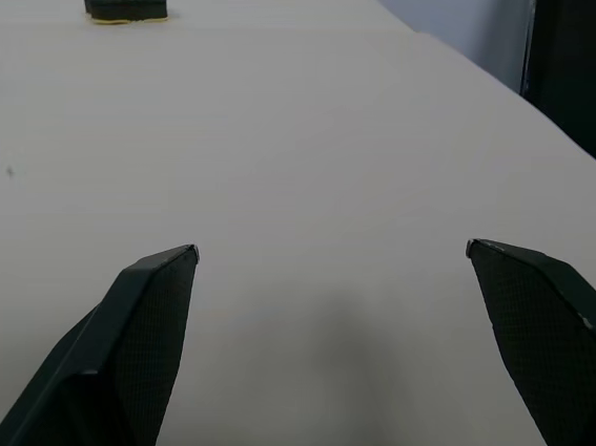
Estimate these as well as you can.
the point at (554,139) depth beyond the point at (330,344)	150 mm
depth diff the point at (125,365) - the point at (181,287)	-28 mm
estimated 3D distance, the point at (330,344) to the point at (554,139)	243 mm
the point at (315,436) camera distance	114 mm
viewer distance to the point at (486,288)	98 mm
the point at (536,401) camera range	77 mm
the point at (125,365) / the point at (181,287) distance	29 mm
